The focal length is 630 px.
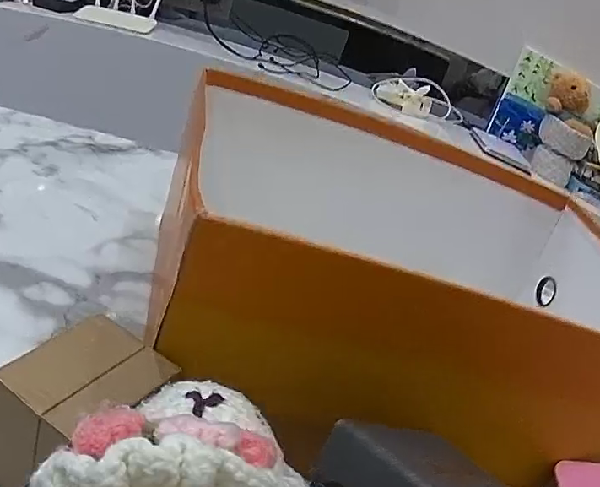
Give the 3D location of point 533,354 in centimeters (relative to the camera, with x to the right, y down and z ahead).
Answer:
(9.4, 4.0, 23.8)

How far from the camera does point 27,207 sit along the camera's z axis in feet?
1.276

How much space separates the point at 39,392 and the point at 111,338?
4.2cm

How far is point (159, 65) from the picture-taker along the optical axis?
149.7cm

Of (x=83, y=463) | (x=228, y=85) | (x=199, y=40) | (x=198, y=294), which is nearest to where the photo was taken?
(x=83, y=463)

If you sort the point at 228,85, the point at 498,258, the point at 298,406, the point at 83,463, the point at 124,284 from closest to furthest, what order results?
the point at 83,463, the point at 298,406, the point at 124,284, the point at 228,85, the point at 498,258

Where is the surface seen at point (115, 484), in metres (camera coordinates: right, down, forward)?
(-0.032, 0.042, 0.101)

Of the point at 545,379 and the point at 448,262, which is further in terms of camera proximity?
the point at 448,262

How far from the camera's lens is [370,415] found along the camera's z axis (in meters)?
0.248

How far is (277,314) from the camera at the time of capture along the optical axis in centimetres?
22.5

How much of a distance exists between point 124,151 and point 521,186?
0.317m

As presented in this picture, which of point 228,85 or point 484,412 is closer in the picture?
point 484,412

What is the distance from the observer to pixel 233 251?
0.211 m

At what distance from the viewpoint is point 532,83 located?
1.631 m

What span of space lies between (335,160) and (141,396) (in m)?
0.256

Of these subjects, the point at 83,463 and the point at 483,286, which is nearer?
the point at 83,463

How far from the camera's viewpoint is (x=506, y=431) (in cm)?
25.9

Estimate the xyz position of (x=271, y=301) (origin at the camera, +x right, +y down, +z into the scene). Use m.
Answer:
(-0.010, 0.020, 0.222)

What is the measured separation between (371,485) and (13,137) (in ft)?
1.334

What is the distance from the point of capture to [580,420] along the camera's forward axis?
0.861ft

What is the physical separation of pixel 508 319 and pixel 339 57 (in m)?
1.592

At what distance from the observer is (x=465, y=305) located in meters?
0.223

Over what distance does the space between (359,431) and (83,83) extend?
150.3cm
